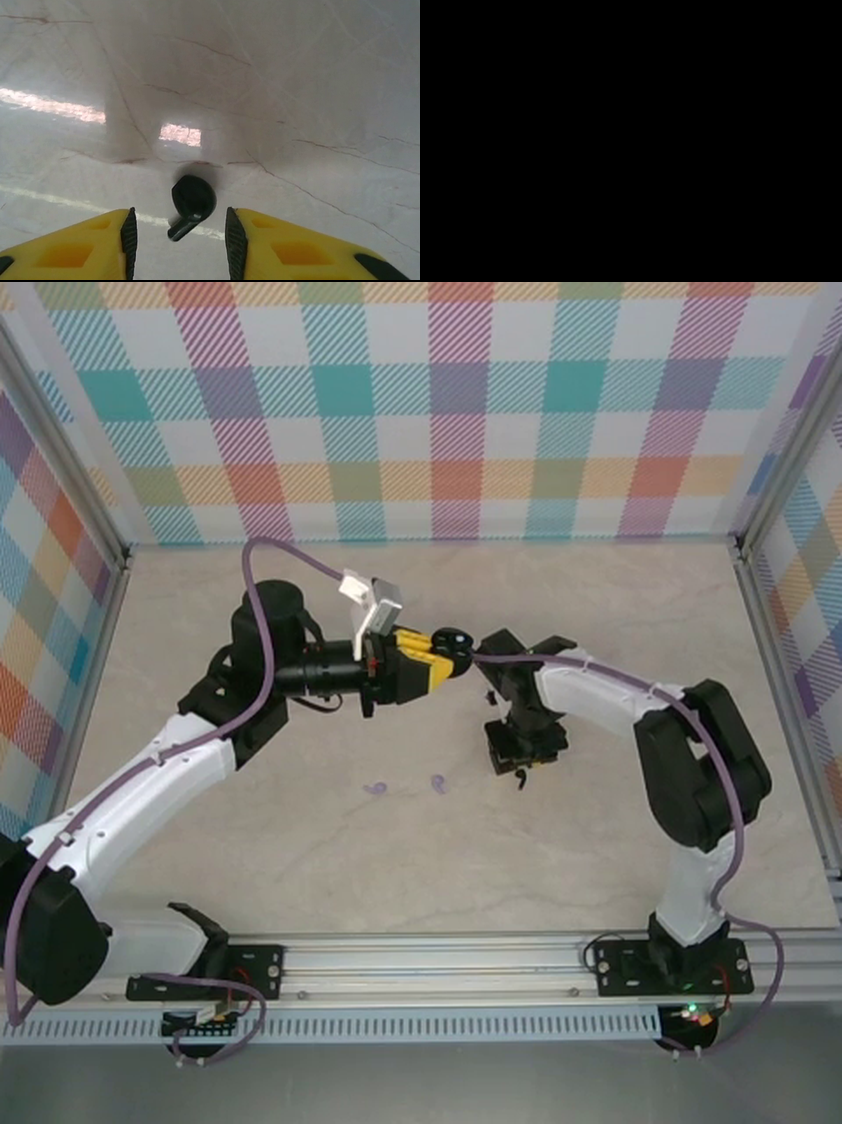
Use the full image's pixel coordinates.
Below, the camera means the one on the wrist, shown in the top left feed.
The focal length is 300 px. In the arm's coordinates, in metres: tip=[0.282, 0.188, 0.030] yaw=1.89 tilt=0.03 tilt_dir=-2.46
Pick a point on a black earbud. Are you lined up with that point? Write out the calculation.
Black earbud: at (191, 203)
Where the gripper would land: (180, 196)
Error right in the picture ≈ 0.003 m
Error up in the picture ≈ -0.002 m
Picture right, in the arm's axes = (cos(yaw), sin(yaw)) = (cos(1.89), sin(1.89)) = (-0.314, 0.949)
Picture up, in the arm's axes = (-sin(yaw), cos(yaw)) = (-0.949, -0.314)
Move = error right * picture right + error up * picture up = 0.003 * (-0.314, 0.949) + (-0.002) * (-0.949, -0.314) = (0.001, 0.003) m
Target = tip + move = (0.282, 0.188) + (0.001, 0.003) = (0.283, 0.191) m
Distance to move = sqrt(0.001^2 + 0.003^2) = 0.003 m
Lined up (within 0.02 m)? 0.003 < 0.02, so yes
